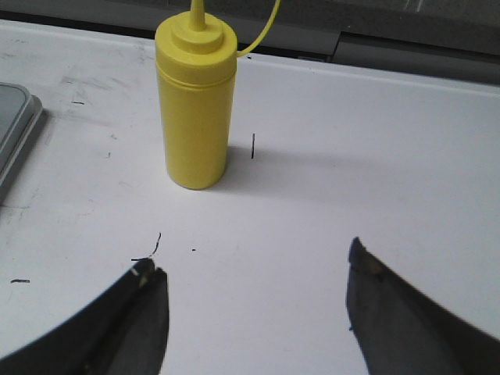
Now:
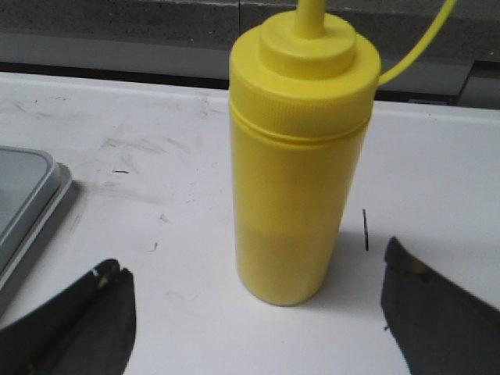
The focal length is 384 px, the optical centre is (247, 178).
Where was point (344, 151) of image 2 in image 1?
[219, 92]
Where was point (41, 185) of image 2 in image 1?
[22, 110]
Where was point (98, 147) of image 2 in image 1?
[57, 83]
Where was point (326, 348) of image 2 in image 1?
[220, 212]
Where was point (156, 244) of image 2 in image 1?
[109, 153]
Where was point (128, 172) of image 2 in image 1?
[84, 103]
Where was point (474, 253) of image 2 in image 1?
[318, 161]
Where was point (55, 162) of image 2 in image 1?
[30, 95]
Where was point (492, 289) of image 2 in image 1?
[323, 181]
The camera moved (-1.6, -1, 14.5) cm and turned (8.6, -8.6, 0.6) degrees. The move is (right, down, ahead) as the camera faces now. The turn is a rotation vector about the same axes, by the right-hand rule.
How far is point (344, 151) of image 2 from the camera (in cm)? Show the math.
Match in image 1: (219, 92)
Lens distortion: small
Corrected for the turn = (219, 92) rotated by (-8.6, 8.6, -0.6) degrees = (276, 151)
Parallax in x = 276 - 344 = -68 px
Pixels from centre = 276 - 247 = 29 px
Depth = (focal length * move right - pixels from centre * move ahead) / parallax = (384 * (-1.6) - 29 * 14.5) / (-68) = (-614.4 - 420.5) / (-68) = -1034.9 / (-68) = 15.2 cm
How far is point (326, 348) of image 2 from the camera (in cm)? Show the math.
Match in image 1: (220, 212)
Lens distortion: small
Corrected for the turn = (220, 212) rotated by (-8.6, 8.6, -0.6) degrees = (279, 271)
Parallax in y = 271 - 348 = -77 px
Pixels from centre = 271 - 178 = 93 px
Depth = (focal length * move down - pixels from centre * move ahead) / parallax = (384 * (-1) - 93 * 14.5) / (-77) = (-384 - 1348.5) / (-77) = -1732.5 / (-77) = 22.5 cm
